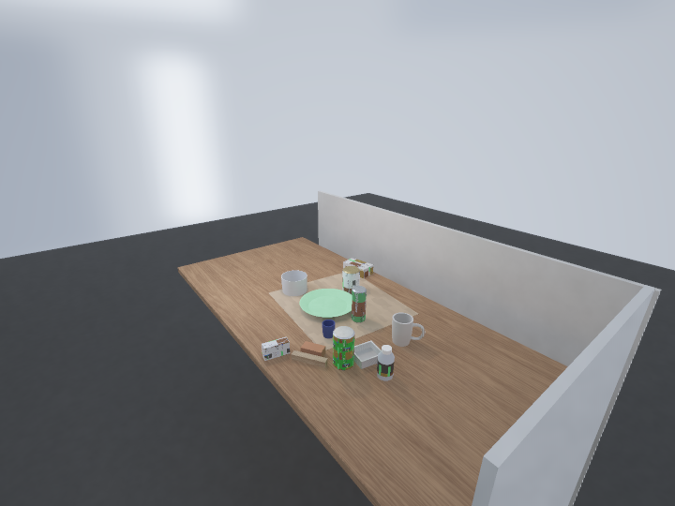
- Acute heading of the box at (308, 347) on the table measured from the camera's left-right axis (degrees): 21
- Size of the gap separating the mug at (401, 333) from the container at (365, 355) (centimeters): 8
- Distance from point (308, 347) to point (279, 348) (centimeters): 9
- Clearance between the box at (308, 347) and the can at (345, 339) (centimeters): 4
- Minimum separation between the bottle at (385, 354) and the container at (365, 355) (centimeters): 3
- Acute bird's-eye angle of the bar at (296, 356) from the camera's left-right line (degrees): 19
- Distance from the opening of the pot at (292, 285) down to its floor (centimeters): 7
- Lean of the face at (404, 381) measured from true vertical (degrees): 90
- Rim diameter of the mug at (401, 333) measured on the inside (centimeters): 6
